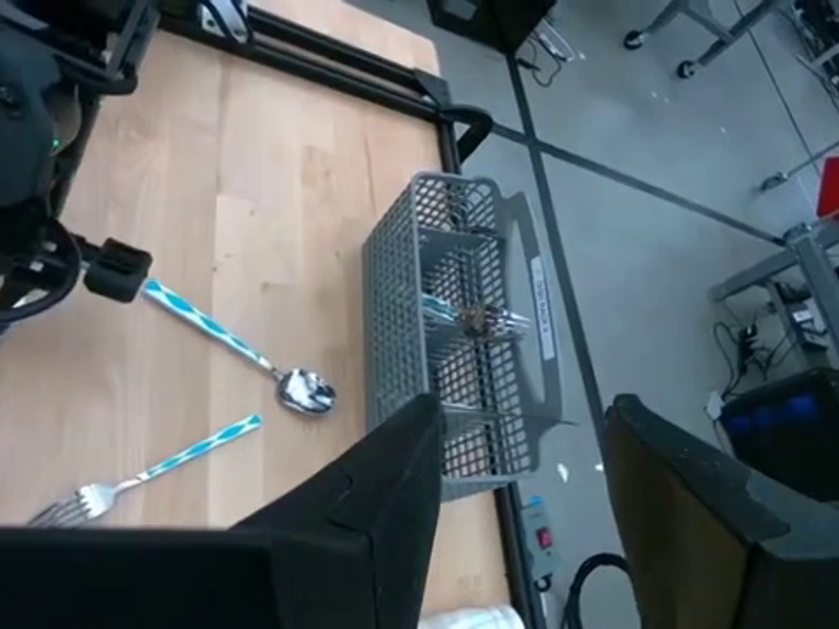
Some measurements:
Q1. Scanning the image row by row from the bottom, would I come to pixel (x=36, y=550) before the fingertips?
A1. Yes.

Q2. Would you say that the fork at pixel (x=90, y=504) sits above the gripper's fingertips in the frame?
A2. No.

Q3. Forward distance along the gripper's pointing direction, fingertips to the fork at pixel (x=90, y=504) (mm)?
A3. Looks like 245 mm.

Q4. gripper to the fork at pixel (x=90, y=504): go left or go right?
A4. The fork at pixel (x=90, y=504)? left.

